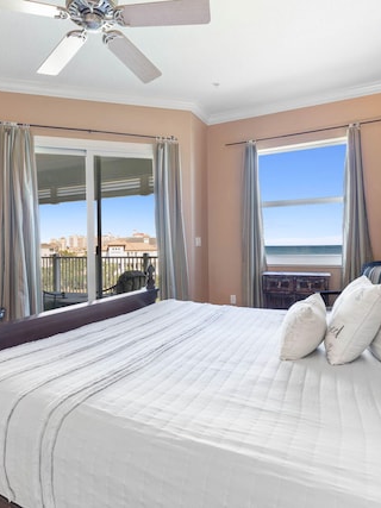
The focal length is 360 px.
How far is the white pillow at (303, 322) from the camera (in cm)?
139.8
